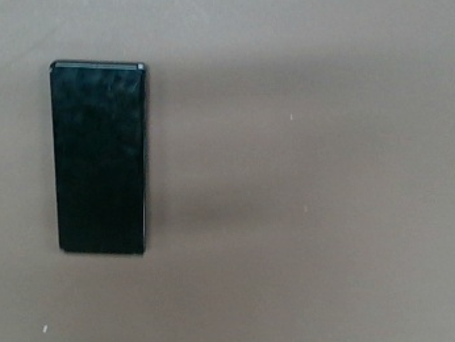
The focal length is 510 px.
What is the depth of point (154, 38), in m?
0.377
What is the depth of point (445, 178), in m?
0.428
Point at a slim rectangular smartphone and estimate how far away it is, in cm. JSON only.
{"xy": [96, 95], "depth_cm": 38.0}
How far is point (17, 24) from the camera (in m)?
0.369
